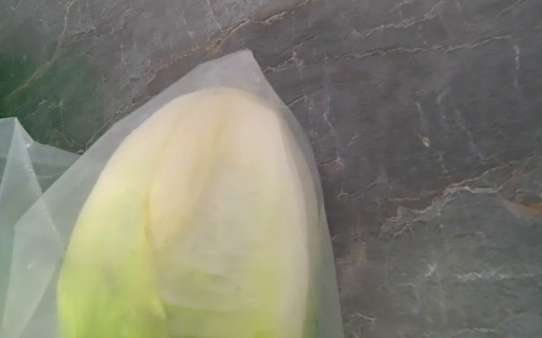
Q: depth of the spot at pixel column 157, row 31
Report lengths in inches. Leave out the unit.
A: 10.9
Q: So how far away from us is the spot at pixel column 452, row 34 in this picture? Report lengths in inches. Leave out the unit.
A: 7.4
Q: What depth does the camera see the spot at pixel column 76, row 2 at? Report lengths in inches. Leave out the unit.
A: 13.0
Q: Please verify whether the lens is less than 10 inches from the spot at pixel column 400, row 199.
A: Yes
Q: Give me the depth of the spot at pixel column 464, row 313. Report lengths in inches. Leave out the unit.
A: 6.7
Q: Let me check the distance from the spot at pixel column 76, row 2 to the spot at pixel column 157, row 31. Report lengths in inches. Leave out the unit.
A: 4.2
